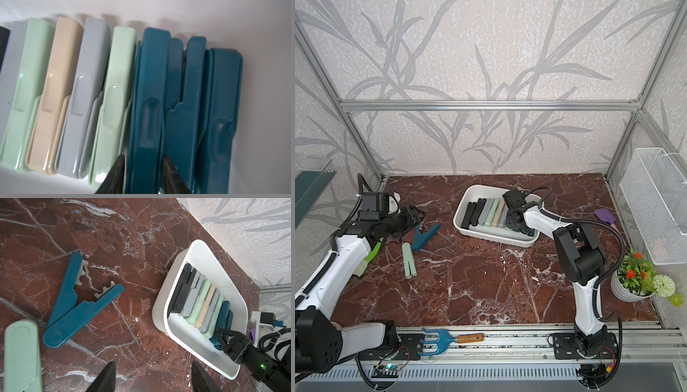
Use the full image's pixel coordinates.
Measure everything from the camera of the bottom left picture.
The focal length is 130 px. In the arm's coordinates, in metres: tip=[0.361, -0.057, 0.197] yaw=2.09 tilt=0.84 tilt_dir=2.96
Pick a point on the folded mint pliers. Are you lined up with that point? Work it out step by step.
Folded mint pliers: at (21, 359)
Going straight down, the gripper lands at: (95, 335)
Error right in the picture ≈ -0.093 m
Error up in the picture ≈ -0.017 m
Picture right, in the arm's axes = (cos(yaw), sin(yaw)) = (cos(2.09), sin(2.09)) = (-0.496, 0.868)
Picture up, in the arm's axes = (-sin(yaw), cos(yaw)) = (-0.868, -0.496)
Move = error right × picture right + error up × picture up = -0.093 × (-0.496, 0.868) + (-0.017) × (-0.868, -0.496) = (0.061, -0.072) m
Target = tip + move = (0.361, -0.057) + (0.061, -0.072) = (0.422, -0.129) m
Length of the move = √(0.061² + (-0.072)²) = 0.094 m
Lined up (within 0.02 m)? 0.094 ≥ 0.02, so no
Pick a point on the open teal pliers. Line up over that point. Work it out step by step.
Open teal pliers: at (74, 307)
Going straight down, the gripper lands at: (95, 335)
Error right in the picture ≈ -0.038 m
Error up in the picture ≈ 0.046 m
Picture right, in the arm's axes = (cos(yaw), sin(yaw)) = (cos(2.09), sin(2.09)) = (-0.496, 0.868)
Picture up, in the arm's axes = (-sin(yaw), cos(yaw)) = (-0.868, -0.496)
Move = error right × picture right + error up × picture up = -0.038 × (-0.496, 0.868) + 0.046 × (-0.868, -0.496) = (-0.021, -0.056) m
Target = tip + move = (0.361, -0.057) + (-0.021, -0.056) = (0.340, -0.113) m
Length of the move = √((-0.021)² + (-0.056)²) = 0.060 m
Lined up before the move (within 0.02 m)? 0.060 ≥ 0.02, so no
